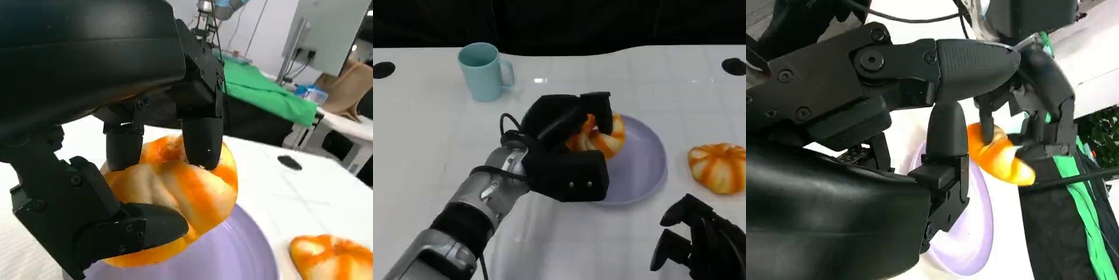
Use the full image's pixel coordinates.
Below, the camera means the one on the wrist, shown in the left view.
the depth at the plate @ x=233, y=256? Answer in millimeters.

around 243 millimeters

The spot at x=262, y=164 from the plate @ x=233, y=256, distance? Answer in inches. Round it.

around 11 inches

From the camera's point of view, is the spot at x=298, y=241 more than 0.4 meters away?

no

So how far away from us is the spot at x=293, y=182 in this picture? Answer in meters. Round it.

around 0.45 meters

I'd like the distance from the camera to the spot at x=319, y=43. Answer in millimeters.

around 1086 millimeters

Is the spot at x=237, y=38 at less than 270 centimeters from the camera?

yes

